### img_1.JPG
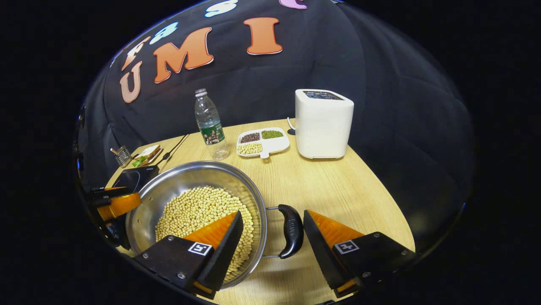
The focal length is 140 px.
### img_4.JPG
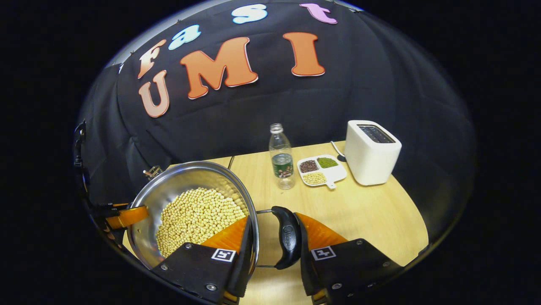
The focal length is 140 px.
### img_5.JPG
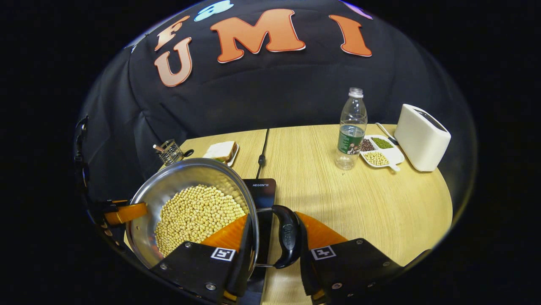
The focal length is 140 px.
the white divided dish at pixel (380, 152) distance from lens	298mm
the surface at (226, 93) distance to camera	488mm
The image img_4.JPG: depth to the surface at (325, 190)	361mm
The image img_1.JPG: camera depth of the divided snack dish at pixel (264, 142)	375mm
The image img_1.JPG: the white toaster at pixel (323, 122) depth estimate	248mm
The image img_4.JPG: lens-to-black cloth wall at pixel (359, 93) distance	484mm
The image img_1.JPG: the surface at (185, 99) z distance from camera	498mm
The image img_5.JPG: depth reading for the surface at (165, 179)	204mm
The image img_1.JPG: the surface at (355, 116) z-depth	586mm
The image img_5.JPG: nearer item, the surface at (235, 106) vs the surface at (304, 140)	the surface at (304, 140)
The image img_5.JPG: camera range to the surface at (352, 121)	226mm
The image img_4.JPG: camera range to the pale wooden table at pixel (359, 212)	268mm
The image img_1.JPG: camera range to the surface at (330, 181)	253mm
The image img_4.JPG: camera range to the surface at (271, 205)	355mm
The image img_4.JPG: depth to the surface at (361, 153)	306mm
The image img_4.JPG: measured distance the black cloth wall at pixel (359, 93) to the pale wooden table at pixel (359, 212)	590mm
